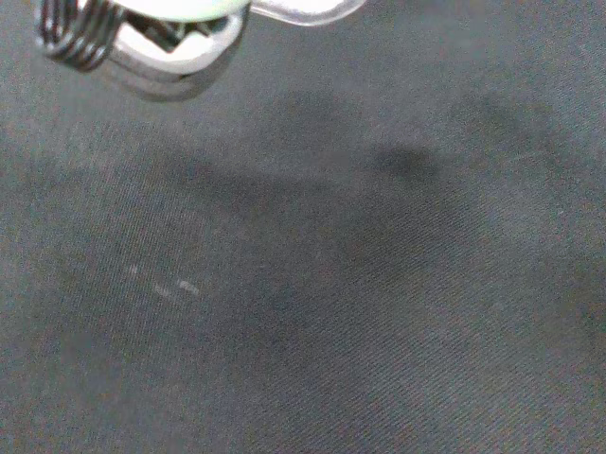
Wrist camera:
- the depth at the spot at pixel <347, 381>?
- About 13.1 centimeters
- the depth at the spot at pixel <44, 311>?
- About 13.7 centimeters
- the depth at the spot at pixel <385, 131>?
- About 17.4 centimeters
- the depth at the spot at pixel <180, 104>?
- About 17.6 centimeters
